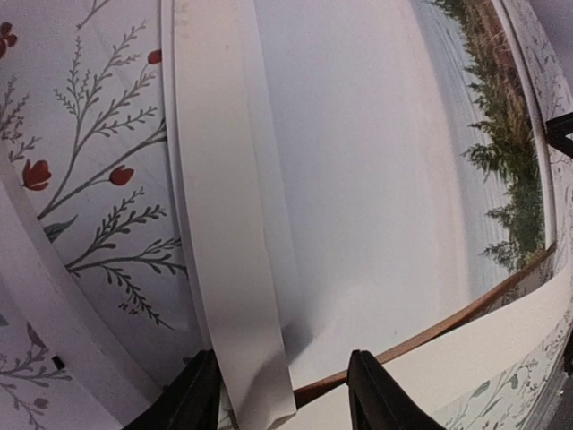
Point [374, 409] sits 2.6 inches from the camera.
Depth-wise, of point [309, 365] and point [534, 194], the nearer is point [309, 365].
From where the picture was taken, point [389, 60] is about 5.1 inches away.
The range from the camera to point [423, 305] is 5.2 inches.
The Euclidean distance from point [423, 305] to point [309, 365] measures 2.5 inches.
